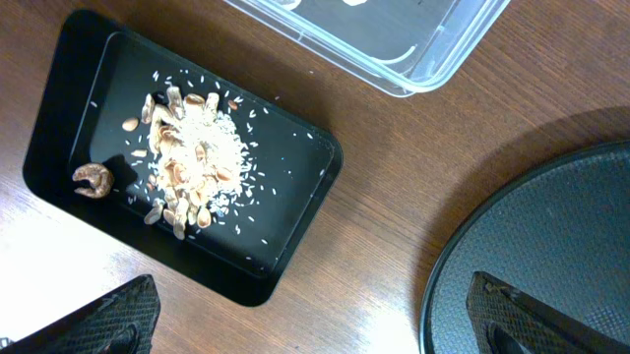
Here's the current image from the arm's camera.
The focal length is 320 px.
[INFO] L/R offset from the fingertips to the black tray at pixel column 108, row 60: Left 20.2 cm
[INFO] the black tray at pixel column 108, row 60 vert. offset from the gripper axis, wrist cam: Up 4.0 cm
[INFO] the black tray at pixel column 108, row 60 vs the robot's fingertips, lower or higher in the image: Higher
